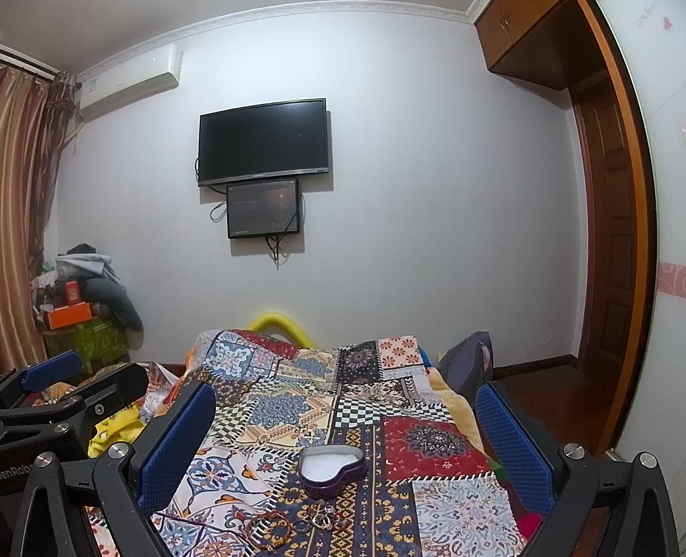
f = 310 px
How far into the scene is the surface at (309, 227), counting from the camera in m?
Roughly 1.64 meters

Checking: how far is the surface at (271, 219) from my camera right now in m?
Roughly 1.56 meters

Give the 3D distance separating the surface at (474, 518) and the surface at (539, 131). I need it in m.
Roughly 2.17 meters

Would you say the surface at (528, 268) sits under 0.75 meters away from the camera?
No

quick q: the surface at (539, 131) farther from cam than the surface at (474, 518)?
Yes

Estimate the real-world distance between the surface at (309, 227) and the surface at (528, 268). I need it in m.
Roughly 1.36 meters

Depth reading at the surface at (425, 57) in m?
Roughly 1.53 meters

